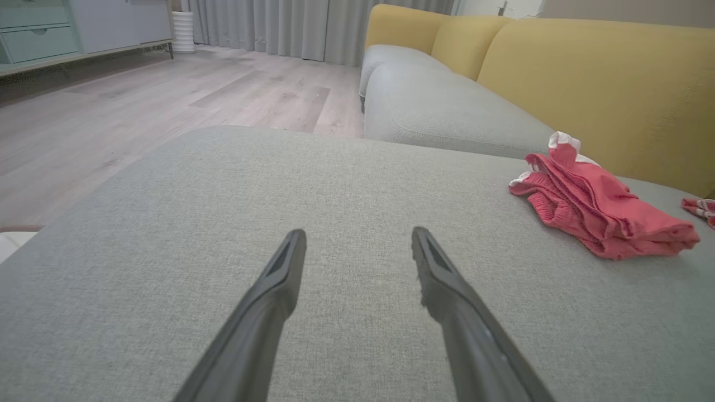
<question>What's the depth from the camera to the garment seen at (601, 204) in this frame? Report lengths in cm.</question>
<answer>27 cm.</answer>
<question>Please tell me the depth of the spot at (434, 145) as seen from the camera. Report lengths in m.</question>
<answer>0.69 m.</answer>
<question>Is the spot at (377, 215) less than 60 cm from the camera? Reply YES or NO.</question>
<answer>YES.</answer>
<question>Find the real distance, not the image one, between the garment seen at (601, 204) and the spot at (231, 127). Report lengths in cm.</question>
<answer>53 cm.</answer>
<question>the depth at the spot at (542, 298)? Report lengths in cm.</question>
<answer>23 cm.</answer>
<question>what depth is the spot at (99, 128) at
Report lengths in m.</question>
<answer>1.19 m.</answer>
